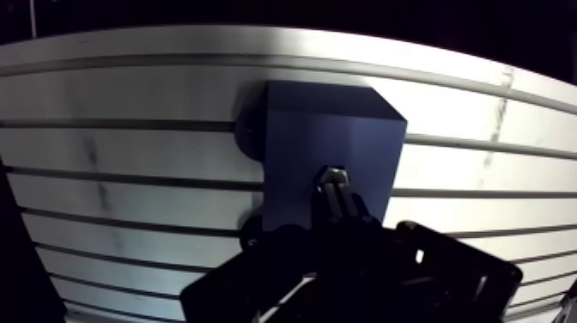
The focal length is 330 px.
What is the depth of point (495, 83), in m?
0.219
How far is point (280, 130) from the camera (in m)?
0.165
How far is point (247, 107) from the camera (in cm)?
23.0
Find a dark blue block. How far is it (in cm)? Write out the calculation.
Location: (335, 127)
Opposite edges: (265, 155), (398, 159)
Size in pixels = sqrt((398 - 265)**2 + (159 - 155)**2) = 133 px
Actual size ~ 7.3 cm
Depth = focal length * actual size / size in pixels = 330 * 7.3 / 133 = 18.1 cm
